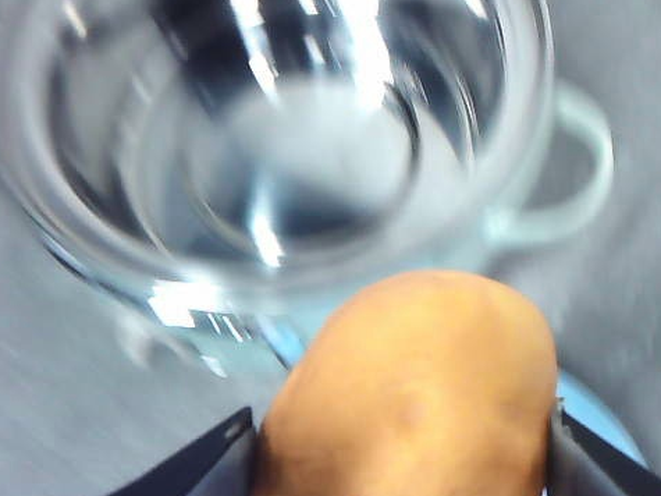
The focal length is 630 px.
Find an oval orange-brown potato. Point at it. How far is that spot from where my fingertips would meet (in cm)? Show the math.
Where the fingertips would meet: pixel (398, 424), depth ≈ 13.4 cm
Oval orange-brown potato: pixel (402, 459), depth ≈ 10.5 cm
Forward = object depth − fingertip depth = 10.5 − 13.4 = -2.9 cm
Right of the fingertips ≈ 0.1 cm
Down from the fingertips ≈ 0.0 cm
Total distance = √(forward² + right² + down²) = √((-2.9)² + 0.1² + 0.0²) = 2.9 cm
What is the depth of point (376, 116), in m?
0.367
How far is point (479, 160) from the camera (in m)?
0.246
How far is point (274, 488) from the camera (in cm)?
11.3
